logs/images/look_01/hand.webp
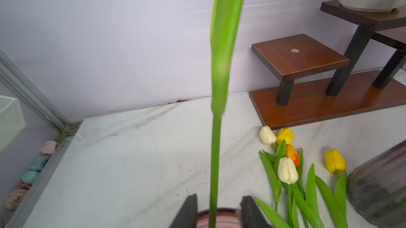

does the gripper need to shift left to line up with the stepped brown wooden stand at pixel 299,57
no
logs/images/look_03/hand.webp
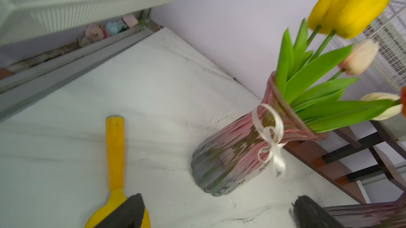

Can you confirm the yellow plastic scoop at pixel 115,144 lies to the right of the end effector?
no
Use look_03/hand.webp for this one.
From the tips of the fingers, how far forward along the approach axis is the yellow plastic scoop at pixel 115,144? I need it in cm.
12
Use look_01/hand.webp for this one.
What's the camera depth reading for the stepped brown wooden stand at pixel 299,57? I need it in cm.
34
